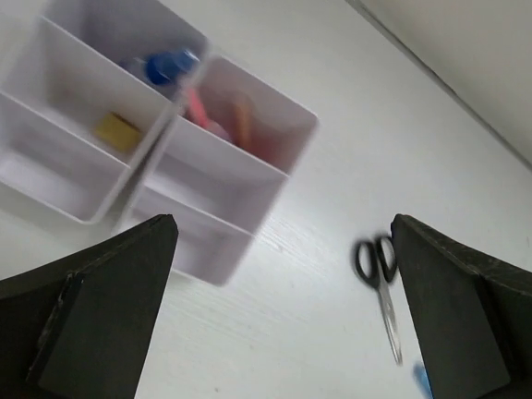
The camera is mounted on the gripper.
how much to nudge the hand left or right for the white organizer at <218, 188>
0.074 m left
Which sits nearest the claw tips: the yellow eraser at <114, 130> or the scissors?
The yellow eraser
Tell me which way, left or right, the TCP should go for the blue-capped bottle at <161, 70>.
Left
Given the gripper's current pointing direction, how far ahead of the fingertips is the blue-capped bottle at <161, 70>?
About 0.143 m
